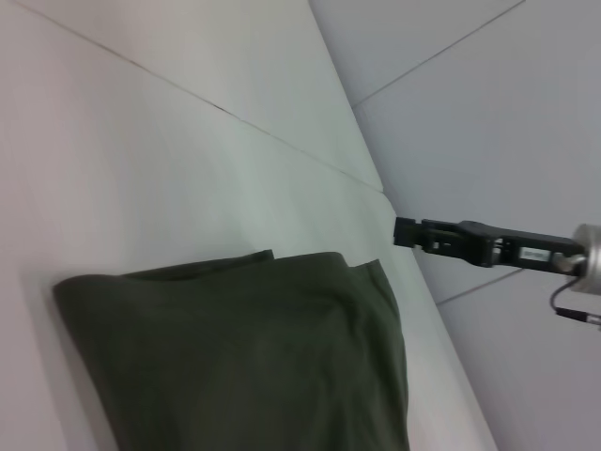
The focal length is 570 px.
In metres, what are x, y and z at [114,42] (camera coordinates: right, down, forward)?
(-0.138, -0.143, 0.443)

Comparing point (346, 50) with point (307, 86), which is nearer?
point (307, 86)

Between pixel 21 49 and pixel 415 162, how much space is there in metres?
0.701

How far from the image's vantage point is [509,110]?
88.3 cm

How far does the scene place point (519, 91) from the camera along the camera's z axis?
2.883 feet

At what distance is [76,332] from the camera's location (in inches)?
11.21

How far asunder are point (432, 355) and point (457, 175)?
0.304 meters

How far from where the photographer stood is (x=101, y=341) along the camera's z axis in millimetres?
287

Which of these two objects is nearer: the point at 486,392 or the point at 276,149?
the point at 276,149

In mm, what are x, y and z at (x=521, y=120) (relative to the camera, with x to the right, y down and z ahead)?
(344, -164, 873)

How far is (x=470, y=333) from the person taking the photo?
87.9cm

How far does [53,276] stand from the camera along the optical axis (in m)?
0.294

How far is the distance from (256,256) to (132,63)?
18.2 centimetres

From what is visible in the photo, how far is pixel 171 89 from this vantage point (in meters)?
0.486

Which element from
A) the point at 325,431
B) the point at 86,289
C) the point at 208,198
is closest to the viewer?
the point at 86,289

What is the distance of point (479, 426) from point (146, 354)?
632 mm

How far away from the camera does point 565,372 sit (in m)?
0.814

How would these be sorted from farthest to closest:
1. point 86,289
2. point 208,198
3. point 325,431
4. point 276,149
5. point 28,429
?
point 276,149 → point 208,198 → point 325,431 → point 86,289 → point 28,429

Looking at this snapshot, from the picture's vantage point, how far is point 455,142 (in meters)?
0.919

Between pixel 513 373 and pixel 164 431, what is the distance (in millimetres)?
691

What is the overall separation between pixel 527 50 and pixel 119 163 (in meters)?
0.722

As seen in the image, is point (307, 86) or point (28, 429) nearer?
point (28, 429)

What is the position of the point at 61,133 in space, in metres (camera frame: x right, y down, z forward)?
(-0.140, -0.057, 0.347)
